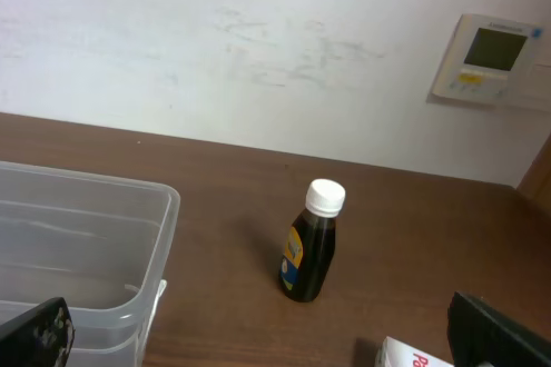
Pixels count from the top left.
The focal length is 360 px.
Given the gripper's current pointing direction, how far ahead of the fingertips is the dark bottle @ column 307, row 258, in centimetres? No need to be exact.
19 centimetres more.

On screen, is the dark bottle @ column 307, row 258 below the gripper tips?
No.

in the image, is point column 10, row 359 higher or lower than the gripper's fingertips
Point column 10, row 359 is lower in the image.

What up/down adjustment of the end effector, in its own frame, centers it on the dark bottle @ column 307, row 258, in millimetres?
Move 116 millimetres down.

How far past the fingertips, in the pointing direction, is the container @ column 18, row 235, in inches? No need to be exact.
The container @ column 18, row 235: 7 inches.

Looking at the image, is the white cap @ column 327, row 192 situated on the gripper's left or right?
My answer: right.

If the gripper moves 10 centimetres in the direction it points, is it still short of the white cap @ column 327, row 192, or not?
Yes.

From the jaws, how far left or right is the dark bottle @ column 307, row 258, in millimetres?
Around 52 millimetres to the right.

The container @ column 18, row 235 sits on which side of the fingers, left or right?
Should be left.

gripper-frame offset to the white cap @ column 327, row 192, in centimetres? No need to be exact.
It's 7 centimetres to the right, 6 centimetres down and 19 centimetres forward in the gripper's frame.

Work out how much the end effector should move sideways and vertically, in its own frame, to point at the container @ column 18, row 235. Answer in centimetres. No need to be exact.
In the gripper's frame, pointing the fingers straight at the container @ column 18, row 235 calls for a shift of 19 centimetres to the left and 9 centimetres down.

